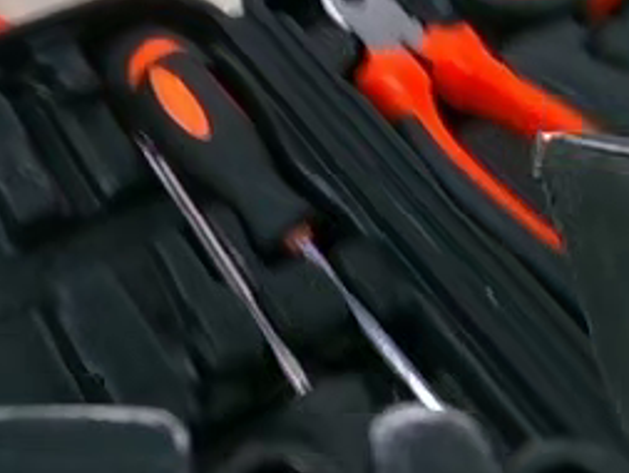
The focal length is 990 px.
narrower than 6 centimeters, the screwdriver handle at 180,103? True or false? true
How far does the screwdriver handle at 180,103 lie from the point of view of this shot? Close to 29.4 centimeters.
